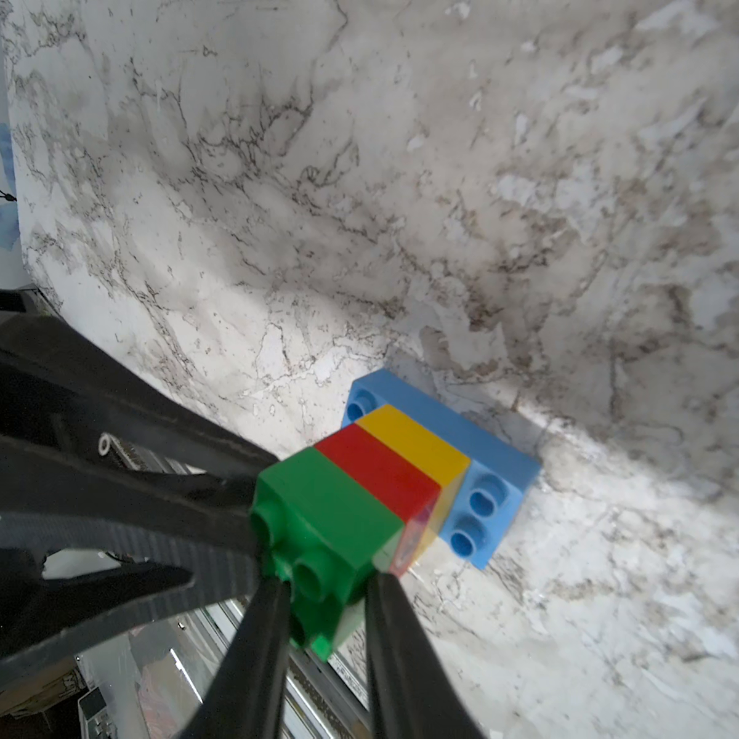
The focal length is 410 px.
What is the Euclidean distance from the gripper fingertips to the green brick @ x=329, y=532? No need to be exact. 2 centimetres.
